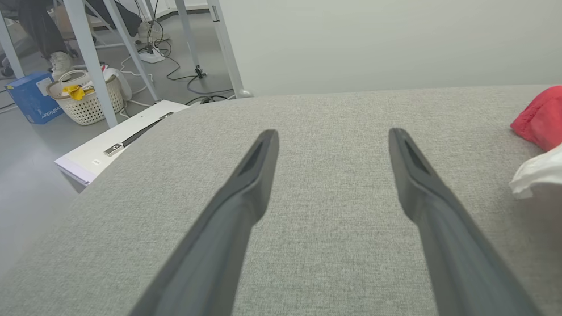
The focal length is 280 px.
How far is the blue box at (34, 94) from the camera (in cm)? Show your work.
Physical size ≈ 19.4 cm
Edges: (26, 76), (46, 121)
Apparent size = √((46 - 26)² + (121 - 76)²) = 49 px
Depth = focal length × physical size / apparent size = 280 × 19.4 / 49 = 110.9 cm
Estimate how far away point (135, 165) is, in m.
0.31
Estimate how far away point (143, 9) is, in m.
2.06
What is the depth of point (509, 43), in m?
0.52
